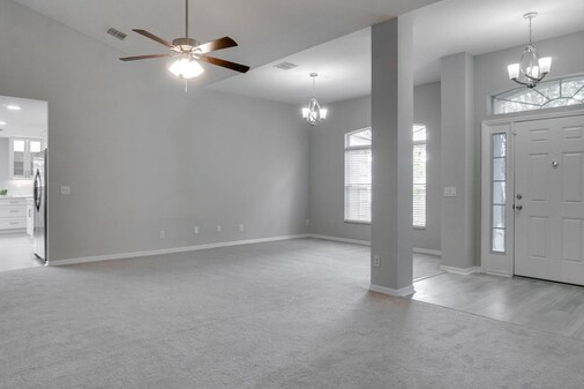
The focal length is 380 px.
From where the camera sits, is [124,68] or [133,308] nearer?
[133,308]

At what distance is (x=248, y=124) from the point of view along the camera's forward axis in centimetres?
794

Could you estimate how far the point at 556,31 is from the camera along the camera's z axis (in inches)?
183

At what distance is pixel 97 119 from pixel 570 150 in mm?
6524

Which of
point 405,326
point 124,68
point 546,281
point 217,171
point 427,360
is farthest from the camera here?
point 217,171

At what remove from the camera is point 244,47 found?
524 centimetres

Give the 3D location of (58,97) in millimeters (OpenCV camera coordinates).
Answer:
(-3492, -1447, 5441)

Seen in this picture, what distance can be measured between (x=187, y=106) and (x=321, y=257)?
12.0 feet

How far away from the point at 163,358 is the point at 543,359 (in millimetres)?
2605

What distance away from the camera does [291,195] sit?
8.80 meters

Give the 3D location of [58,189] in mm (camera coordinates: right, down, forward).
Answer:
(-3485, -69, 5453)

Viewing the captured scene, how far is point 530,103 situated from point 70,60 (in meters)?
6.55

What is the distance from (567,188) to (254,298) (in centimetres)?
397

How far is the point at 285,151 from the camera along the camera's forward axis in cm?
869

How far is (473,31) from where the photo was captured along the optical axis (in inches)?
183

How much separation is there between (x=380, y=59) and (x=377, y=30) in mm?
326

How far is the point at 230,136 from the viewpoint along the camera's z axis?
7603 millimetres

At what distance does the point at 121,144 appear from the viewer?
6068 millimetres

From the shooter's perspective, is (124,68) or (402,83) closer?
(402,83)

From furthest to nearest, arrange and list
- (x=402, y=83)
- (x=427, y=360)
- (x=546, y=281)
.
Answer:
(x=546, y=281)
(x=402, y=83)
(x=427, y=360)

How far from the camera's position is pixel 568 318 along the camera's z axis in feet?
11.9

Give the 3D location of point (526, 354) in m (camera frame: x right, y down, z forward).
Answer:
(1.64, 1.13, 2.79)

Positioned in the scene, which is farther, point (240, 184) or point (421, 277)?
point (240, 184)
